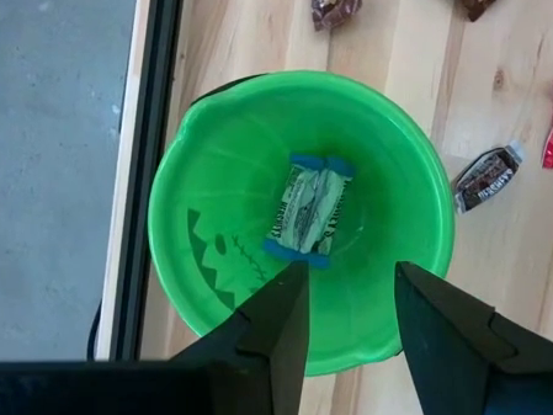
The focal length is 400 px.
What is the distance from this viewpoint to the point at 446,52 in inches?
12.53

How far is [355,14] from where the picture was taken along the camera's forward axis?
33.0 centimetres

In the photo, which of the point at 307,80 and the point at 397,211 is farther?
the point at 397,211

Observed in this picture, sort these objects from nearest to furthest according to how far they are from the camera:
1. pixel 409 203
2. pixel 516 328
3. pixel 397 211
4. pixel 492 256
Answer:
pixel 516 328, pixel 409 203, pixel 397 211, pixel 492 256

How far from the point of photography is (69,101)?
1.283 m

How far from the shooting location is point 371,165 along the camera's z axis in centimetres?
29.7

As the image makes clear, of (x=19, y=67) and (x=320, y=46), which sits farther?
(x=19, y=67)

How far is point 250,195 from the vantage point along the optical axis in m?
0.337

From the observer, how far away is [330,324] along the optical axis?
252 millimetres

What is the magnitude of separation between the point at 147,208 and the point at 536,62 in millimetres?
352

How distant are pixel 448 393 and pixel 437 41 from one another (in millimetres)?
320

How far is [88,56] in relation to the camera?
49.56 inches

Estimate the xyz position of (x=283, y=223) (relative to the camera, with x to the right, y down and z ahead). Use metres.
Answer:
(0.007, 0.013, 0.325)

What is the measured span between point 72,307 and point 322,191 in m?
1.269

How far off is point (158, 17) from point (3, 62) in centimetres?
125.8

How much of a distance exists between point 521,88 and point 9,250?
151.5 centimetres

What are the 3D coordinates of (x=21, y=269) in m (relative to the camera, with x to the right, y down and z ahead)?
(-0.814, 0.198, 1.364)

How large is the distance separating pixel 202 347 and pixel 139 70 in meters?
0.337

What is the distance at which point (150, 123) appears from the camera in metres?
0.355

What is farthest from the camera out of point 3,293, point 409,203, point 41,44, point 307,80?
point 3,293

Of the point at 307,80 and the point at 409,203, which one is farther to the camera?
the point at 409,203

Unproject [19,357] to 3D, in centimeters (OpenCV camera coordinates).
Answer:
(-84.1, 49.5, 139.3)

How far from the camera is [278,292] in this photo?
0.084 metres
